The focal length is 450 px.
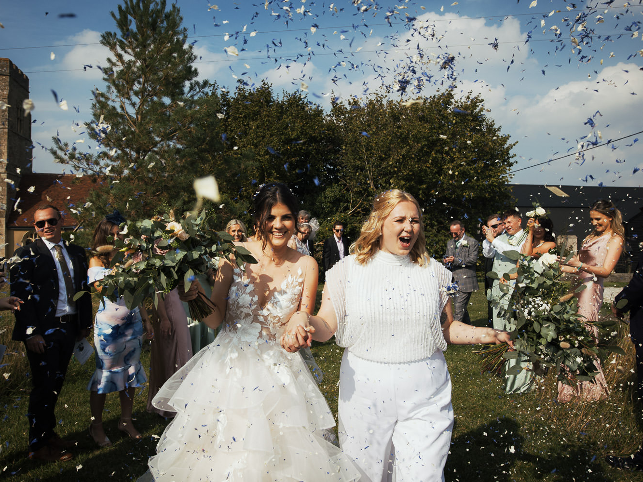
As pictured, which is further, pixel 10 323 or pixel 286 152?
pixel 286 152

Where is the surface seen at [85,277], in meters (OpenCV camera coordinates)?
(-2.56, 0.40, 4.87)

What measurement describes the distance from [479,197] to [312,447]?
2963cm

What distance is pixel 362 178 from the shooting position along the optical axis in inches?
1069

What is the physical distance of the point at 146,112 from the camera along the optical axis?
12.5 m

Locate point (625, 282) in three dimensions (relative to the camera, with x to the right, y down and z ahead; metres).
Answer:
(15.64, 2.15, 23.69)

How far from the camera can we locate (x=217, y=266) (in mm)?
3026

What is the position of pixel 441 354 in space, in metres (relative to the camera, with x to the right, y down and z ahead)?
(0.81, 0.76, 3.07)

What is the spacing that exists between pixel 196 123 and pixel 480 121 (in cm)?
1891

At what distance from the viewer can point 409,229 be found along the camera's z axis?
3.00 meters

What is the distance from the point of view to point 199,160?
13224 mm

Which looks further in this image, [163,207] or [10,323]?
[10,323]

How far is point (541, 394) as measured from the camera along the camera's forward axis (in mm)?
5788

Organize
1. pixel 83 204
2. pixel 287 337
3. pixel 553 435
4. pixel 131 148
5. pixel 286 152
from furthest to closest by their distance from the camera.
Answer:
1. pixel 286 152
2. pixel 131 148
3. pixel 83 204
4. pixel 553 435
5. pixel 287 337

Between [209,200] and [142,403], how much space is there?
9431 mm

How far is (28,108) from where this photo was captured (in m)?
2.87

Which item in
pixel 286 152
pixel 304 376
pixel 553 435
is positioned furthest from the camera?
pixel 286 152

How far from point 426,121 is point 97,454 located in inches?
977

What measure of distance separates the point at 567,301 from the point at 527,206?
49687mm

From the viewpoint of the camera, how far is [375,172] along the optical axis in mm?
26548

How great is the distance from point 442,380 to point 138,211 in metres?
10.3

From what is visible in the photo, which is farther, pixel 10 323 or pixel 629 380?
pixel 10 323

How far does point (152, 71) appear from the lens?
41.9 feet
